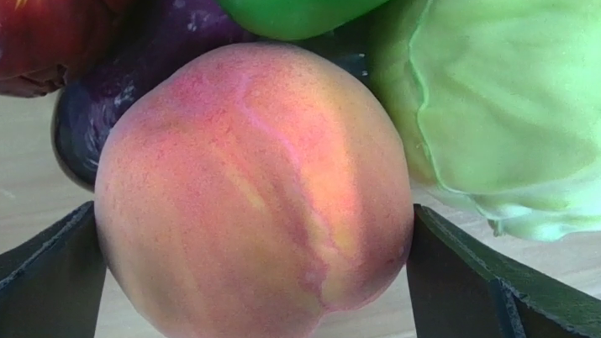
[request] Distance between the cabbage at <576, 57> and the pink-orange peach at <253, 196> please
Report lengths in mm. Just the number.
[reply] 76
[request] Distance between the purple eggplant at <134, 70> and point <328, 6> please
Report lengths in mm. Just the number.
[reply] 52
[request] Distance between point <450, 285> and point <71, 0> please
Report lengths in mm. Just the number.
[reply] 104
[request] Distance between point <487, 60> and point <407, 87> please
Report lengths in mm. Just the number.
[reply] 20
[request] Distance between point <140, 94> and point <518, 25> please
Report lengths in mm. Just the number.
[reply] 91
[request] From this vantage point, how far off is point <487, 60> (mm)? Just the number.
[reply] 125
